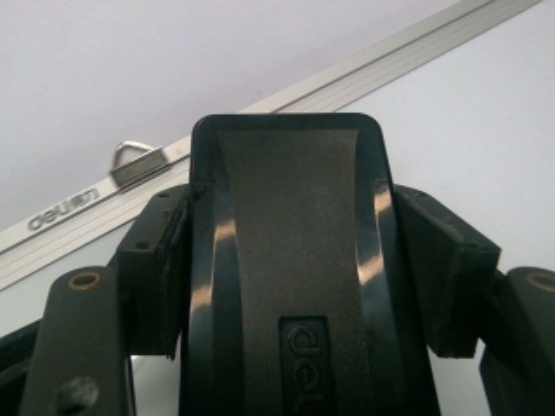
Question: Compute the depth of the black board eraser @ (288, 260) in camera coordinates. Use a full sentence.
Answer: The z-distance from the camera to the black board eraser @ (288, 260) is 7.3 cm.

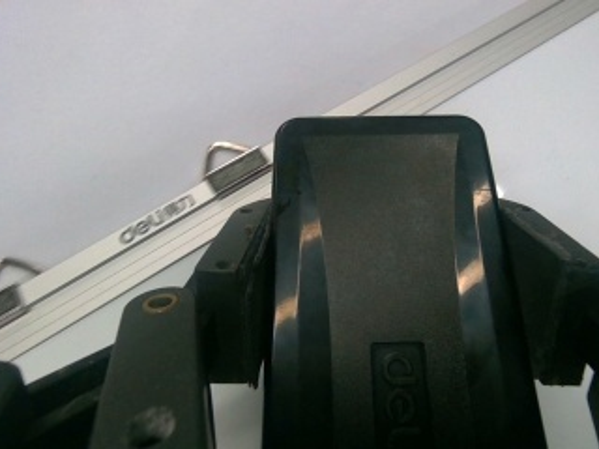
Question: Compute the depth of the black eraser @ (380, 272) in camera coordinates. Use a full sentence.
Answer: The z-distance from the camera to the black eraser @ (380, 272) is 7.2 cm.

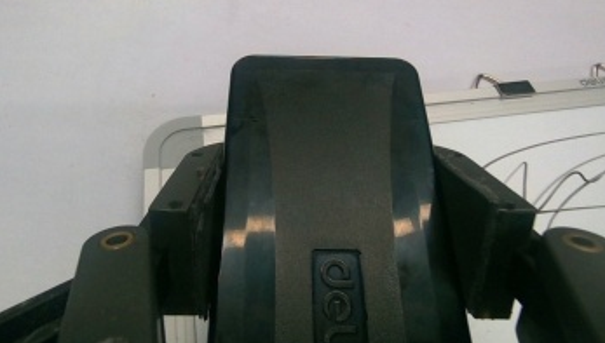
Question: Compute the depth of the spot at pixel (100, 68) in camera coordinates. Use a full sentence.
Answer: The z-distance from the camera to the spot at pixel (100, 68) is 18.9 cm.

